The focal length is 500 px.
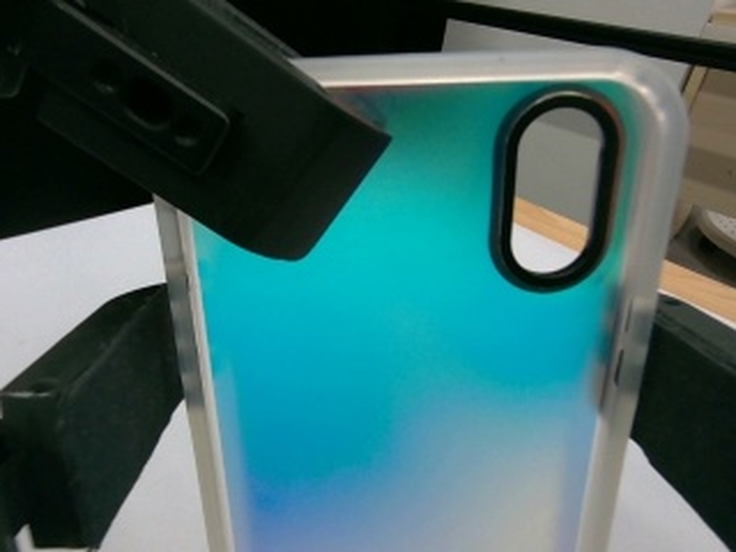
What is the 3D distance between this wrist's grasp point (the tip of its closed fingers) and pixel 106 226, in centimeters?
35.8

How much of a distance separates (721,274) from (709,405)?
1922 millimetres

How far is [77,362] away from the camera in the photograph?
63 mm

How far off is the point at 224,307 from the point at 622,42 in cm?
114.8

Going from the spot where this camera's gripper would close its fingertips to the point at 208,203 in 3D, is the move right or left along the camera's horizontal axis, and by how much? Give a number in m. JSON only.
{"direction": "left", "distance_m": 0.025}

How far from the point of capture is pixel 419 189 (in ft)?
0.24

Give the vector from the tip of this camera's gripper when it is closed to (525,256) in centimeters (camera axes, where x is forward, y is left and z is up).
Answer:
(30.3, -12.5, 2.4)

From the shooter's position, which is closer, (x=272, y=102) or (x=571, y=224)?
(x=272, y=102)

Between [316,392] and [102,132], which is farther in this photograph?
[316,392]

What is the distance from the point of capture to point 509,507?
3.77 inches

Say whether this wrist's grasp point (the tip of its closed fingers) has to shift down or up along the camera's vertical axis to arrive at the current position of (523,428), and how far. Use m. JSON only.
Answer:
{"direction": "down", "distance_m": 0.018}

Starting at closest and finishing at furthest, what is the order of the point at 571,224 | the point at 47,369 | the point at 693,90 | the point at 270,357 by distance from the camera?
the point at 47,369 < the point at 270,357 < the point at 571,224 < the point at 693,90

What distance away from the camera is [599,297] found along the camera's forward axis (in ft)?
0.25

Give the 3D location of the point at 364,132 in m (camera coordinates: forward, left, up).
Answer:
(0.066, 0.001, 0.019)

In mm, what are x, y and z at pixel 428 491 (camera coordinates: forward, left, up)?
(95, -11, -41)

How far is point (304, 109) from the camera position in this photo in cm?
6.3

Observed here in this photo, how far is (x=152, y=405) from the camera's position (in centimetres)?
7.7

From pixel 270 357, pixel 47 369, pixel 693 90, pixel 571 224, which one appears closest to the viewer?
pixel 47 369

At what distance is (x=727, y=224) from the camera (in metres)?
1.70

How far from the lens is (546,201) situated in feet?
5.14

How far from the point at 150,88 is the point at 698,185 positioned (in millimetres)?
1510

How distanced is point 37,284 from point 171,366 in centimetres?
30.8

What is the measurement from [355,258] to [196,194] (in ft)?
0.08

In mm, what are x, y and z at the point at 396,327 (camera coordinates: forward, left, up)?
(81, -4, -8)

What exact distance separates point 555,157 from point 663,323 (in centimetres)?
154.1

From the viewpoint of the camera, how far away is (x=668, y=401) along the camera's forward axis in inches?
3.05

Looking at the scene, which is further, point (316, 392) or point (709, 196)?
point (709, 196)
